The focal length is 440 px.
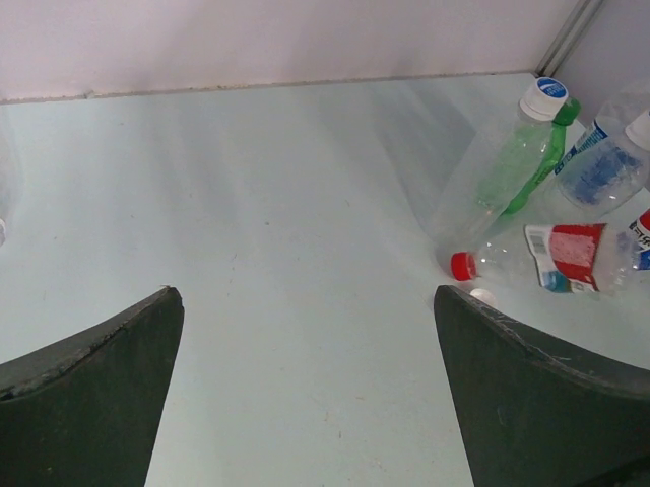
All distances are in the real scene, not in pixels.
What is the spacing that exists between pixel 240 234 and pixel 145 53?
0.955 feet

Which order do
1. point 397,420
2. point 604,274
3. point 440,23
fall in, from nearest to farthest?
point 604,274 < point 397,420 < point 440,23

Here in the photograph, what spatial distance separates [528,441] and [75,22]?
61.3cm

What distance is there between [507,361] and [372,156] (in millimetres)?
518

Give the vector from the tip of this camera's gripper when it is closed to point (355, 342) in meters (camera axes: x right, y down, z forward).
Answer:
(0.037, 0.078, 0.274)

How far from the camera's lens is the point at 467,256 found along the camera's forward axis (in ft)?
1.57

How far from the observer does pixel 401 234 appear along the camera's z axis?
51.8 cm

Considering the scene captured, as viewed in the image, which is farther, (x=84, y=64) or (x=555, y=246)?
(x=84, y=64)

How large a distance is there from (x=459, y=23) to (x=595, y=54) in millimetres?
272

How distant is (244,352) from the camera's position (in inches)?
15.55

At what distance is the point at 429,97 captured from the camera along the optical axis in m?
0.71

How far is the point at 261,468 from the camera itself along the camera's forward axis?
0.34m

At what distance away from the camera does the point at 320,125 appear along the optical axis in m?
0.61

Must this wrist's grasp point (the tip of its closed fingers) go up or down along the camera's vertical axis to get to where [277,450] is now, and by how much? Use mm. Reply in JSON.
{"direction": "down", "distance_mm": 150}

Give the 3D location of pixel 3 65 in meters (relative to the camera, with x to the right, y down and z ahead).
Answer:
(-0.387, -0.215, 0.509)

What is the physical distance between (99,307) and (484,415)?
378mm

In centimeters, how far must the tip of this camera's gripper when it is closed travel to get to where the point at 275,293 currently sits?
29.3

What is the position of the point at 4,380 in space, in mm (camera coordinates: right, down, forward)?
(-54, 23, 71)

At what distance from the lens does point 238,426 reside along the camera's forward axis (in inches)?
14.03

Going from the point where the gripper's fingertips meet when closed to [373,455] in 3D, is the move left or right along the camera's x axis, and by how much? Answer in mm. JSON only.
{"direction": "right", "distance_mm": 47}

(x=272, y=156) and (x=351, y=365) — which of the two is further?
(x=272, y=156)

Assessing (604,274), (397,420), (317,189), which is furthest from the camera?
(317,189)

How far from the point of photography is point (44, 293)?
1.281ft

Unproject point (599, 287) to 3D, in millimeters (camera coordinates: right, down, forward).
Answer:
(217, 35, 349)

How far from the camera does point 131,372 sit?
10.7 cm

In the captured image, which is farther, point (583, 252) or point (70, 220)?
point (70, 220)

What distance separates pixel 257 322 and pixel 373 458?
0.16 meters
